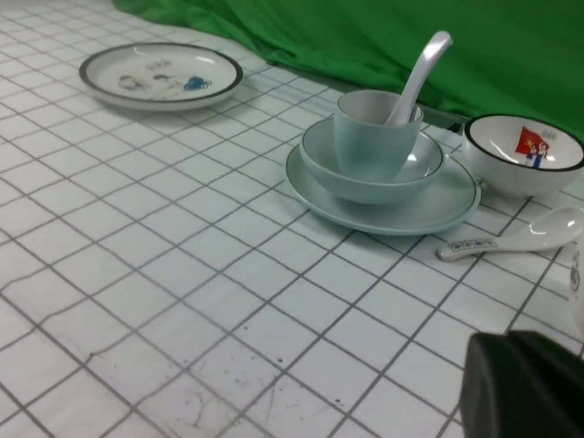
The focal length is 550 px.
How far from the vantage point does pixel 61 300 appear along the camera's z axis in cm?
38.6

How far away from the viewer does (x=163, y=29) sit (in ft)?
2.80

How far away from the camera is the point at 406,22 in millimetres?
681

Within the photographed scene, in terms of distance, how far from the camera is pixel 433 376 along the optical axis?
1.161ft

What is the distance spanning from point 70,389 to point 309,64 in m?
0.54

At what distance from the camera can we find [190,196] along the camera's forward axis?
50.0 cm

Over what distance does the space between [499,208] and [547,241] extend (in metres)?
0.06

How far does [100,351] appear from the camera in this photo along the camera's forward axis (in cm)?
35.2

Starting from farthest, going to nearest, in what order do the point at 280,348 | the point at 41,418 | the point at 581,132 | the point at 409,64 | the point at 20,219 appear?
1. the point at 409,64
2. the point at 581,132
3. the point at 20,219
4. the point at 280,348
5. the point at 41,418

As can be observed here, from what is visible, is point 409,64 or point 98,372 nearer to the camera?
point 98,372

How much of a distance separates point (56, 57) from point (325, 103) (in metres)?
0.36

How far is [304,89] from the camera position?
70.9 cm

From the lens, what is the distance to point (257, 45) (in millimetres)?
797

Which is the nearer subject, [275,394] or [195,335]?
[275,394]

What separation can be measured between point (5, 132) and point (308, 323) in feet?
1.27

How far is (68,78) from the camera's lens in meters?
0.68

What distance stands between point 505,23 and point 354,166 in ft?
0.94

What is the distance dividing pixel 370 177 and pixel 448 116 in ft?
0.79

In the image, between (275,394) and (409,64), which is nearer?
(275,394)

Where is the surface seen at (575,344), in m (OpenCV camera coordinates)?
(0.200, 0.088, 0.386)

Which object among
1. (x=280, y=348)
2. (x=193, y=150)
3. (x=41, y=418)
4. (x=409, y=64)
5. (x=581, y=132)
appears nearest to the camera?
(x=41, y=418)

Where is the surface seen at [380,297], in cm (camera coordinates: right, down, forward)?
(6.6, 5.9, 41.1)

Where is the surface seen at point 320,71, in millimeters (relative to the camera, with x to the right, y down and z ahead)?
(38, -198, 743)
